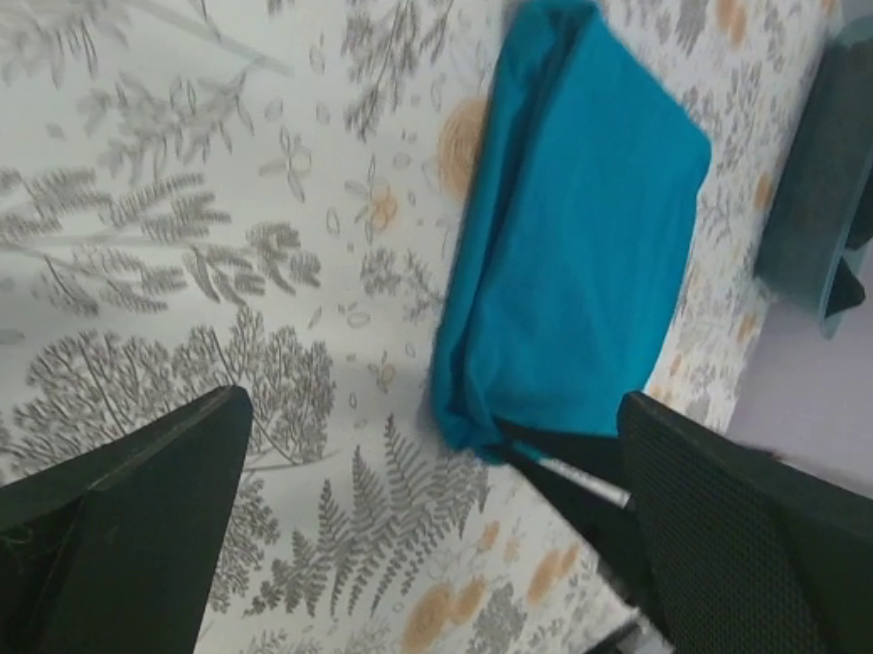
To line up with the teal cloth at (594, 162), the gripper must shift right.
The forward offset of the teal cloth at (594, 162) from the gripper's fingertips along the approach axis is 7in.
